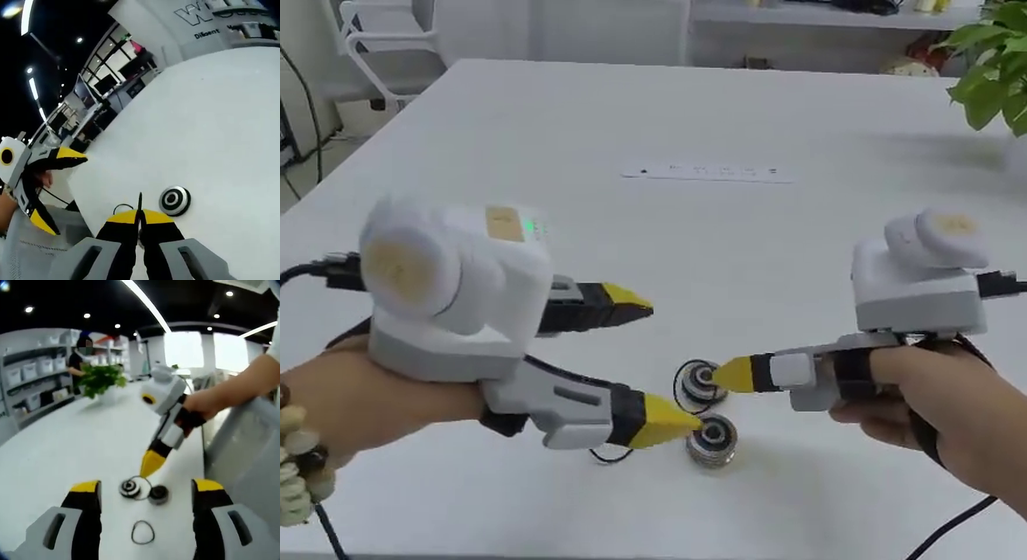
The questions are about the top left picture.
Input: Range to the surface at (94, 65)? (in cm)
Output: 354.5 cm.
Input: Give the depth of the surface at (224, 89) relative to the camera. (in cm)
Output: 26.8 cm.
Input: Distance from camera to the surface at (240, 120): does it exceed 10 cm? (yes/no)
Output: Yes.
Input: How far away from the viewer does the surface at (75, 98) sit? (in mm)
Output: 4503 mm.
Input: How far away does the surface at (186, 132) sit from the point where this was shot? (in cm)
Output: 25.0 cm.
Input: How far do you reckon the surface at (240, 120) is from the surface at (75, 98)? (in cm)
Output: 550.6 cm.
